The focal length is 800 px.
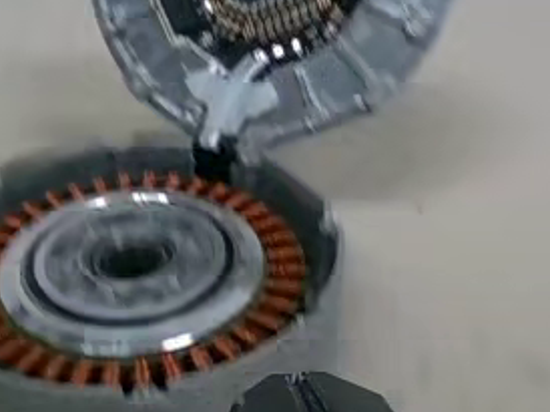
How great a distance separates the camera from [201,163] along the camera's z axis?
0.200 m

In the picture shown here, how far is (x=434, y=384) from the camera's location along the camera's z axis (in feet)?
0.559

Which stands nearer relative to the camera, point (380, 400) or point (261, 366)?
point (380, 400)

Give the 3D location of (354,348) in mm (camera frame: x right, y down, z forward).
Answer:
(18, 33, 179)

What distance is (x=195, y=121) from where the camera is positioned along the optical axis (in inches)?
7.88

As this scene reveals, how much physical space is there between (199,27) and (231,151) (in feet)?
0.104

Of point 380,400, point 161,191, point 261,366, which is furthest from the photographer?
point 161,191

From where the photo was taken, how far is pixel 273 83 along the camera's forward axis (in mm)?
195

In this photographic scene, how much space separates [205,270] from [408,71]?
0.212 feet

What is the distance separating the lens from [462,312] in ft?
0.616

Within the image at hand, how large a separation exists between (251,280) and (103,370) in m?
0.038

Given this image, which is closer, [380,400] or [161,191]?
[380,400]

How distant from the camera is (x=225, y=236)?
0.179m

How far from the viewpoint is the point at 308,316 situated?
0.505 ft

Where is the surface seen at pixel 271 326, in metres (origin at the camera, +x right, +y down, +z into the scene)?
(-0.001, 0.024, 0.154)

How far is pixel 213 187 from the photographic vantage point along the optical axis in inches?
7.78

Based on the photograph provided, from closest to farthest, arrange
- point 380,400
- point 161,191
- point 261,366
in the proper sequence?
1. point 380,400
2. point 261,366
3. point 161,191

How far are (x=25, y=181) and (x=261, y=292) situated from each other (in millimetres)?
69

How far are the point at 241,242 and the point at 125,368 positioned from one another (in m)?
0.044

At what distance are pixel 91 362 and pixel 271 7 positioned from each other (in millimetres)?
98

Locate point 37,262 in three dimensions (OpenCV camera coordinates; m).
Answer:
(-0.052, 0.012, 0.168)

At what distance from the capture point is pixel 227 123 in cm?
19.7
